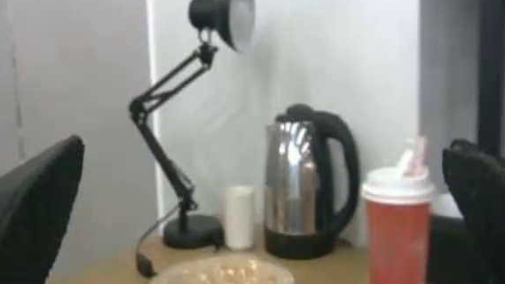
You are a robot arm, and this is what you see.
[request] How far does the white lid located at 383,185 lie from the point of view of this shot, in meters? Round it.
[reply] Roughly 0.52 meters.
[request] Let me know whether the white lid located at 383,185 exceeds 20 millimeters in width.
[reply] Yes.
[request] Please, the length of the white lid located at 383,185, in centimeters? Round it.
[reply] Roughly 8 centimeters.
